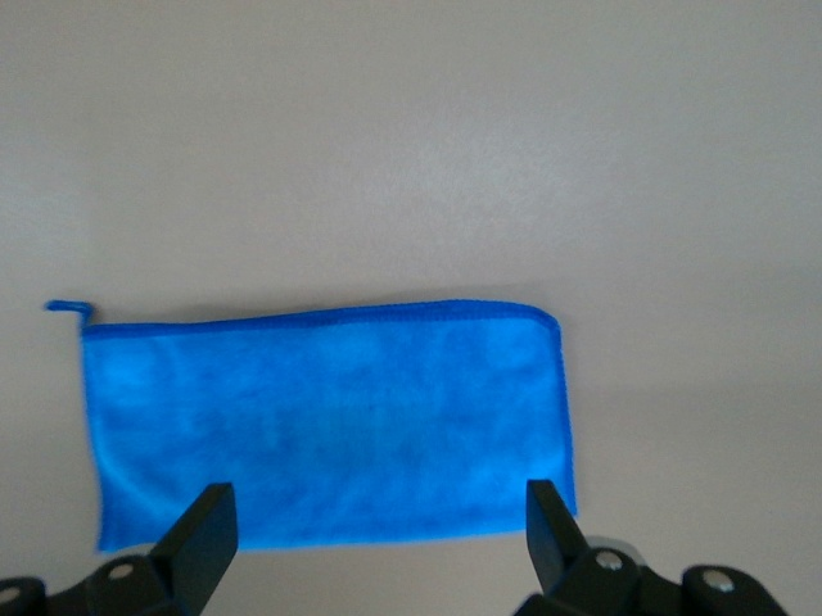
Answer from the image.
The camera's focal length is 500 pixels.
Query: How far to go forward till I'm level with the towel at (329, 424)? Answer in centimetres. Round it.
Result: approximately 15 centimetres
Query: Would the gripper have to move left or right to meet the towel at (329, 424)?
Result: left
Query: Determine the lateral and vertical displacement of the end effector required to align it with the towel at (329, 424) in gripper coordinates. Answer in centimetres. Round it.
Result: left 4 centimetres, down 3 centimetres
